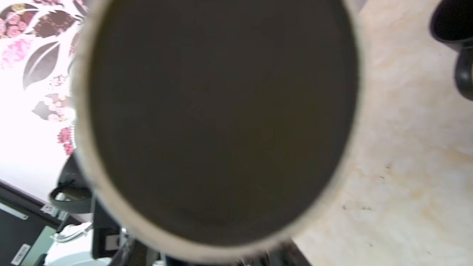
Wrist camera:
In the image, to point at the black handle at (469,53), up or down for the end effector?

up

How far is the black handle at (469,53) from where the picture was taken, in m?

0.228 m

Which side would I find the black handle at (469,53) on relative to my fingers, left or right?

right

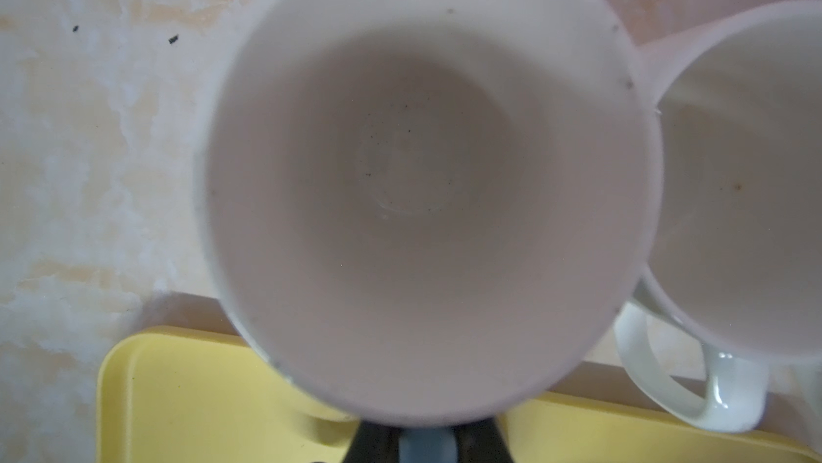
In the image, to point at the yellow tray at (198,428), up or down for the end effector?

down

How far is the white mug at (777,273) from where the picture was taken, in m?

0.099 m

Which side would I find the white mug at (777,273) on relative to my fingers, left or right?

right

